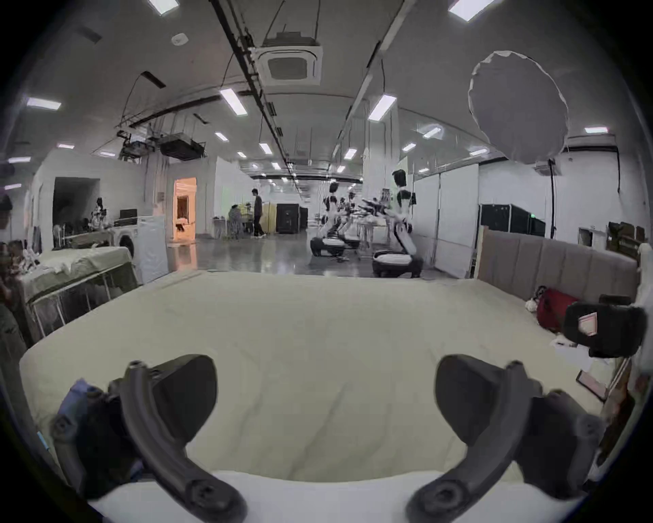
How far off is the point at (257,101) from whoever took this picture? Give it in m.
That's 3.30 metres.
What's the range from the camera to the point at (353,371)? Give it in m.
About 0.36 metres.
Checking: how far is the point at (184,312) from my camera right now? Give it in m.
The depth is 0.51 metres.
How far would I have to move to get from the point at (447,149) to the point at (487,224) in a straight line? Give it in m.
Approximately 5.16 metres.
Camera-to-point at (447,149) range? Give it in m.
I'd say 6.24 metres.
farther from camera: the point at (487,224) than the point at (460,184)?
yes
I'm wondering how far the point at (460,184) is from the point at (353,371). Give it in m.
I get 3.21 metres.
